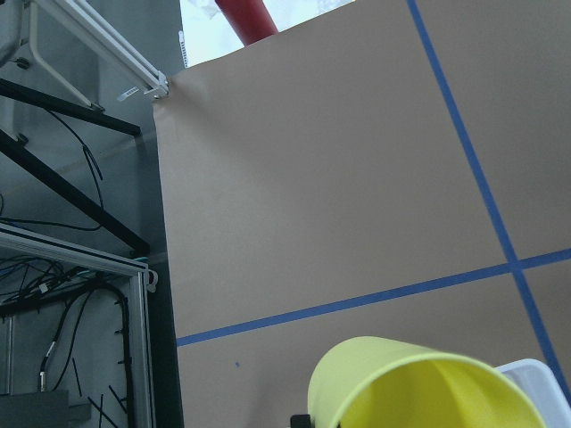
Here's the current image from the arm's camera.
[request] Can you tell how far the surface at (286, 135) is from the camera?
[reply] 21.6 in
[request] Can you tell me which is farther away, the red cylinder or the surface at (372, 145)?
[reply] The red cylinder
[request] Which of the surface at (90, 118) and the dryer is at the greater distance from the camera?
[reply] I can't find the dryer in this picture.
